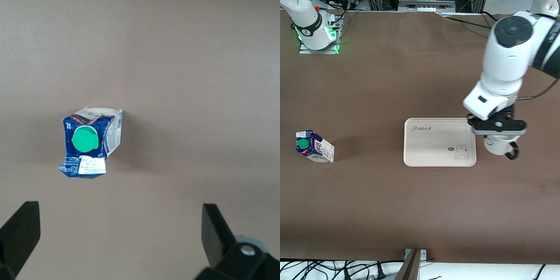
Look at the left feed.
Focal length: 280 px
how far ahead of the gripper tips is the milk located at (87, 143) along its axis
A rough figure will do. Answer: 7 inches or so.
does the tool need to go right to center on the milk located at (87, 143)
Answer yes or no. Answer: no
